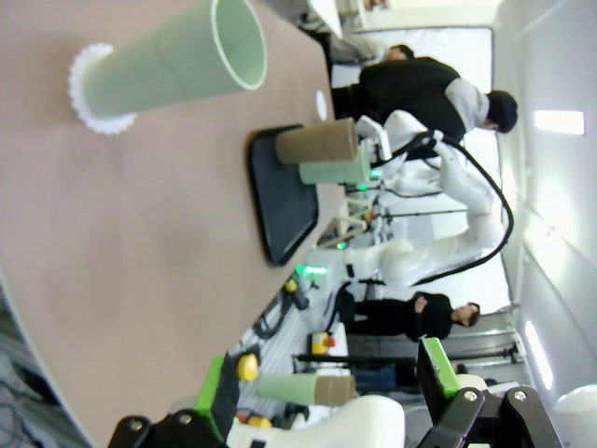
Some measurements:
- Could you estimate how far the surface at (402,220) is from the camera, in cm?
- It's about 354.3 cm away.
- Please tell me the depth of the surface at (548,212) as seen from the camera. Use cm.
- Maybe 271.6 cm.
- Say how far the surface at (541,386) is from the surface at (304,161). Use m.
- 3.878 m
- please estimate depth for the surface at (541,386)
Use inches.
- The depth is 106.6 in.
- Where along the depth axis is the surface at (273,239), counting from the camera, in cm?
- Around 63.9 cm.
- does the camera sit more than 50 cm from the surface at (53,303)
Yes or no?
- No.
